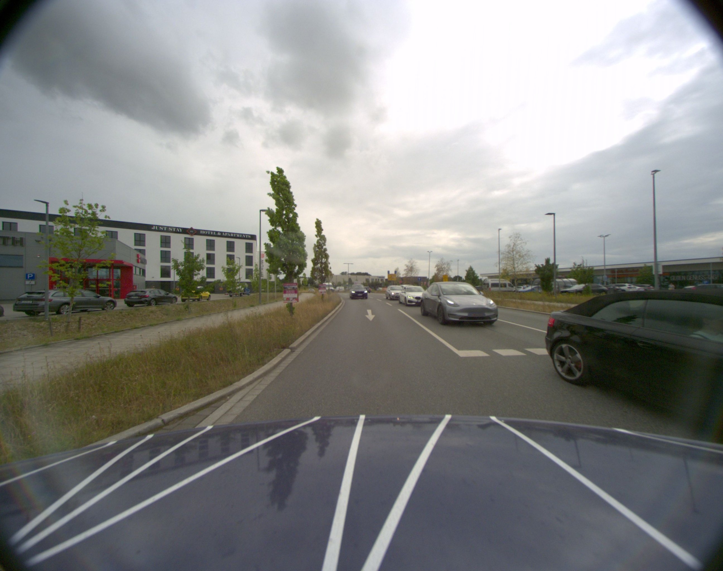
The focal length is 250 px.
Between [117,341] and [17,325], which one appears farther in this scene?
[17,325]

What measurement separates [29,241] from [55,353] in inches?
1248

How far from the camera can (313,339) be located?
791 centimetres

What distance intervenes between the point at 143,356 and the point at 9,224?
68.3m

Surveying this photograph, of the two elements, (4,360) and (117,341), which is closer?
(4,360)

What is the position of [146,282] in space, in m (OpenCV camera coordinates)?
(-44.35, -1.11, 51.98)

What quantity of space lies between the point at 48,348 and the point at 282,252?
6748mm

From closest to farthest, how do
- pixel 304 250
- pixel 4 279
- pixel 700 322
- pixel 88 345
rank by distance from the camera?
pixel 700 322, pixel 88 345, pixel 304 250, pixel 4 279

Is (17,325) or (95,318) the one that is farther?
(95,318)

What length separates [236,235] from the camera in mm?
60629

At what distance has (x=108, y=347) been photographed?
6567 millimetres

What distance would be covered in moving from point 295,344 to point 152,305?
66.6ft

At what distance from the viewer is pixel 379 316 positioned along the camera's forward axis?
42.7 feet

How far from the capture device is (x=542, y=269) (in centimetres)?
3047

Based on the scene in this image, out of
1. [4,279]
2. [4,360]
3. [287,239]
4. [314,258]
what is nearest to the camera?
[4,360]

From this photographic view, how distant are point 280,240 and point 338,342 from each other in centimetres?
536

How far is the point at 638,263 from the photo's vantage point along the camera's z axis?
176 feet

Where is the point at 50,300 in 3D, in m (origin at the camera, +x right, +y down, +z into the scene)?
(-16.17, 0.64, 13.15)

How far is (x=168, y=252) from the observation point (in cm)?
5408

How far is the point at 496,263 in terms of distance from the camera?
28.8 m

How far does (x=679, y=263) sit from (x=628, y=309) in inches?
2881

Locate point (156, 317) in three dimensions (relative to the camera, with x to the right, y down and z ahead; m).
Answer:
(-14.92, 2.07, 18.31)

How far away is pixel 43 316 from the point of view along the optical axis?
12.8 m
